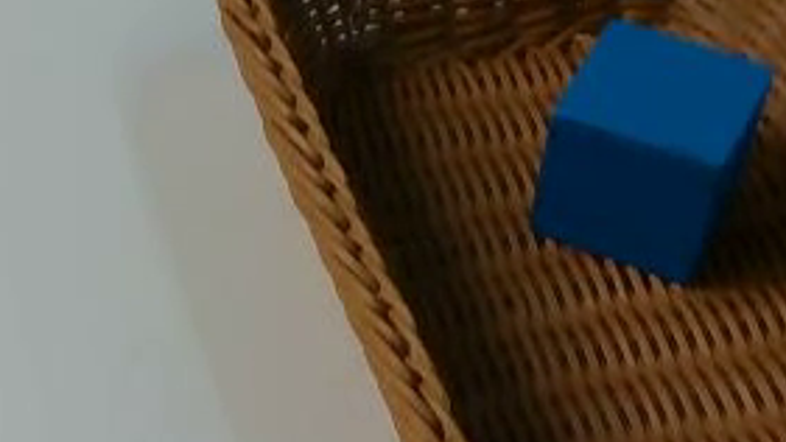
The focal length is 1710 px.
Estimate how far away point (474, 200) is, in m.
0.556
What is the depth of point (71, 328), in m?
0.535
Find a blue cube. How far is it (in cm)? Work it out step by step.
Pixel: (653, 127)
Edge pixels: (608, 255), (683, 39)
Apparent size = sqrt((683 - 608)**2 + (255 - 39)**2) = 229 px
Real size ~ 6.9 cm
Depth = focal length * real size / apparent size = 1710 * 6.9 / 229 = 51.5 cm
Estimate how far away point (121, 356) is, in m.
0.526
